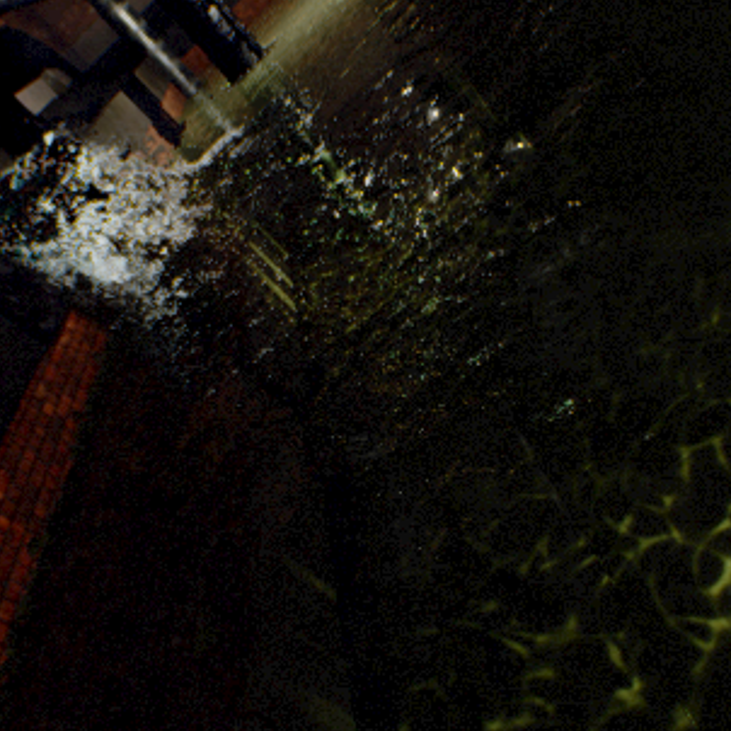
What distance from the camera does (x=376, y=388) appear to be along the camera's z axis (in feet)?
37.3

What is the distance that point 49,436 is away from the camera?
593 cm

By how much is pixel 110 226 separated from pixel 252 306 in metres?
2.94

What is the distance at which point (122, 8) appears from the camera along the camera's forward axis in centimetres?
1852

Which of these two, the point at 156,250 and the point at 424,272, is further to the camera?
the point at 424,272

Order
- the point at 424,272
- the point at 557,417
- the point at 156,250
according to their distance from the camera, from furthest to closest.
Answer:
the point at 424,272 → the point at 156,250 → the point at 557,417

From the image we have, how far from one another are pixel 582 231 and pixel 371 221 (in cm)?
665

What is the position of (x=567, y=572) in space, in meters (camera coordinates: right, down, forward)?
(1.92, 1.97, 7.00)

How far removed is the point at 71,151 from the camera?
33.7 feet

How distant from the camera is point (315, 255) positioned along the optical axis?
16.8 metres

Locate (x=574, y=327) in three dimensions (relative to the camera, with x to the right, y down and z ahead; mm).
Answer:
(2778, -449, 10077)

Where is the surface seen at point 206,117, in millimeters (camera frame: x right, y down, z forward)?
(-3673, -5771, 19621)

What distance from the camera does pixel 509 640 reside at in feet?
22.1

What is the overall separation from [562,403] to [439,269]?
16.4 ft

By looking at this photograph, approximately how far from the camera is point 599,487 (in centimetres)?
763

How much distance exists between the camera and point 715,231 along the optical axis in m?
9.47

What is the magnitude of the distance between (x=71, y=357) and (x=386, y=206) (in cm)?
1136

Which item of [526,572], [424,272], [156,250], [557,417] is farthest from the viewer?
[424,272]

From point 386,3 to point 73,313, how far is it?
476 inches

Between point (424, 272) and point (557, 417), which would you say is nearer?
point (557, 417)

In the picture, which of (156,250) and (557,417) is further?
(156,250)

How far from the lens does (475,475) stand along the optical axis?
883 centimetres

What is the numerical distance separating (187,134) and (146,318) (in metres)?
8.69
